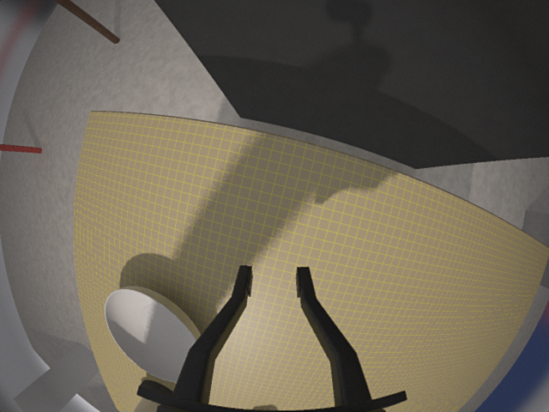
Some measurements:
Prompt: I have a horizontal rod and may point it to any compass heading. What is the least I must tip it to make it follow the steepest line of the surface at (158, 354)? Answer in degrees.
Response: 29 degrees

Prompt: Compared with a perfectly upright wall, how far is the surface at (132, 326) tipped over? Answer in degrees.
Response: 62 degrees

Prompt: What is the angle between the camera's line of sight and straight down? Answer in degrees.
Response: 6 degrees

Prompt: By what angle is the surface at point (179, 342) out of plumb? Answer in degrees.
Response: 88 degrees

